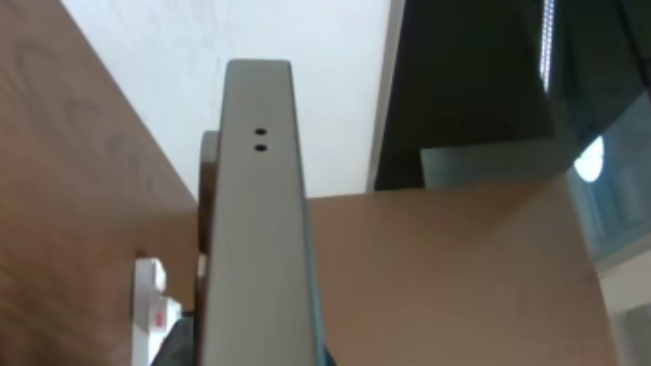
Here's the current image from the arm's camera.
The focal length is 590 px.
1. In terms of distance to the camera, which is greater: the spot at <349, 51> or the spot at <633, 308>? Reply in plain English.
Looks like the spot at <633, 308>.
2. Tell me the distance from the camera to the spot at <483, 187>. Measure in centimeters. Reply in plain English.
The camera is 121.8 cm from the spot at <483, 187>.
3. How far does the camera sit from the spot at <443, 265>? Measure in centimeters. Reply in plain English.
Roughly 116.9 cm from the viewpoint.
4. What's the distance from my viewpoint to the spot at <420, 281>? Measure in centimeters. Reply in plain English.
115.8 cm from the camera.
5. Compare the depth of the spot at <40, 261> and the spot at <120, 305>. Which is farther? Reply in plain English.
The spot at <120, 305>, by depth.
6. Report the point-to-point distance between the spot at <633, 308> and the spot at <420, 281>. Measure in centimeters. Reply in plain English.
Looks like 276.2 cm.
